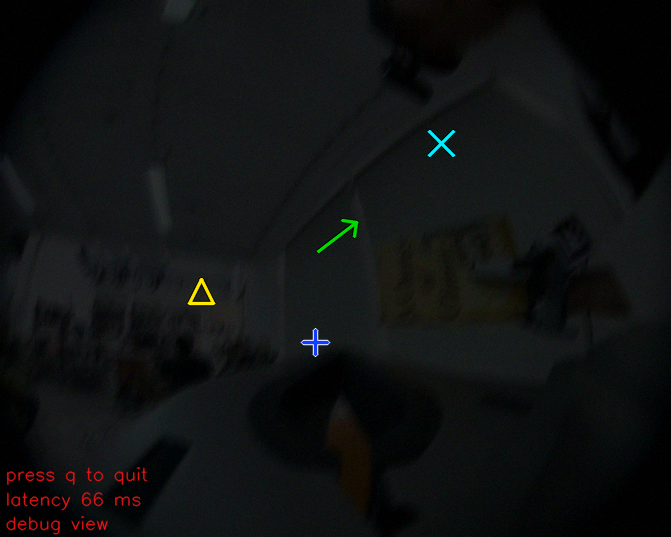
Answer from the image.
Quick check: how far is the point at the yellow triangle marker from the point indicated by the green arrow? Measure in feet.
15.6 ft
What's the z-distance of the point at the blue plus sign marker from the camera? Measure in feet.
5.7 ft
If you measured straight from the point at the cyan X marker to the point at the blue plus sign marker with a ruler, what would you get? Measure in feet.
7.3 ft
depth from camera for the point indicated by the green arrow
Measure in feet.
4.8 ft
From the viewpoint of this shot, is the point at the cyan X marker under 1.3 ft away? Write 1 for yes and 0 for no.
0
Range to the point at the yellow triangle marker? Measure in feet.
12.0 ft
